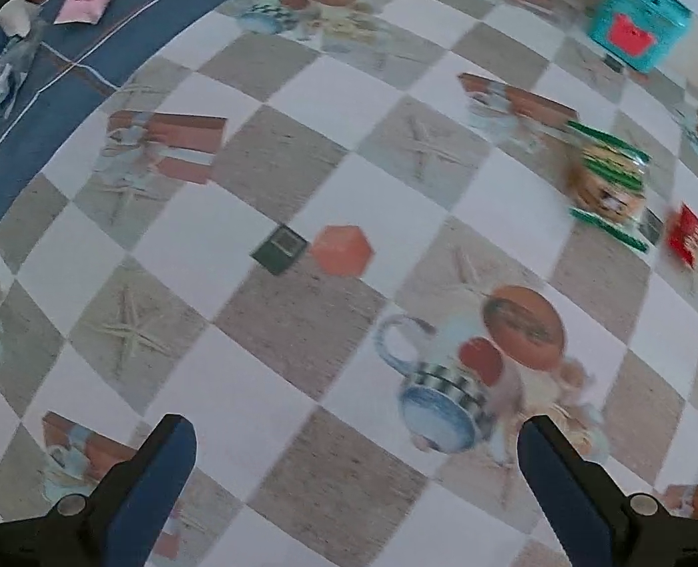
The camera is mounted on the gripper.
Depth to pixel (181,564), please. roughly 157 millimetres
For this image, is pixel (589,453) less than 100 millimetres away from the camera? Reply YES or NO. NO
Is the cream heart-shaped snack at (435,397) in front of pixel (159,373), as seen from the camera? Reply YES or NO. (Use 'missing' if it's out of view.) missing
